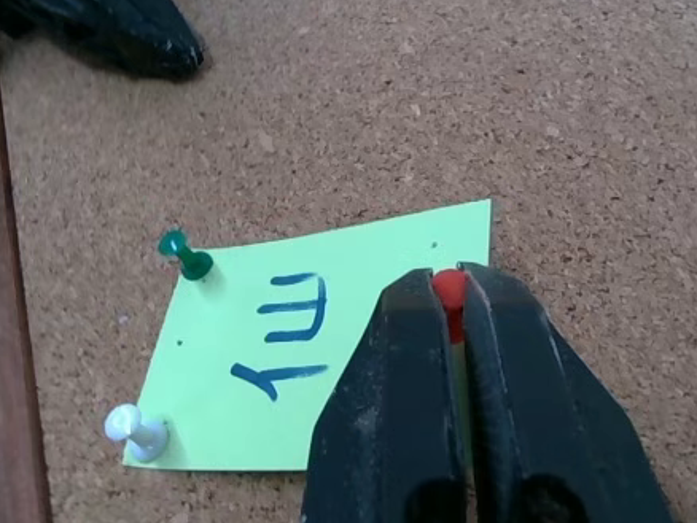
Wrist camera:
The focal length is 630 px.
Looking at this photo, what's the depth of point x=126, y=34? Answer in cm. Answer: Approx. 18.0 centimetres.
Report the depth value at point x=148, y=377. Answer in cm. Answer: Approx. 13.7 centimetres.
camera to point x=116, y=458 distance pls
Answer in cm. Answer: Approx. 12.9 centimetres.
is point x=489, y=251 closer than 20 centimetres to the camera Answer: Yes.
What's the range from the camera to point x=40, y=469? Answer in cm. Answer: Approx. 13.1 centimetres.
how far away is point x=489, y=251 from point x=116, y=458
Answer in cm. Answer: Approx. 8.7 centimetres.
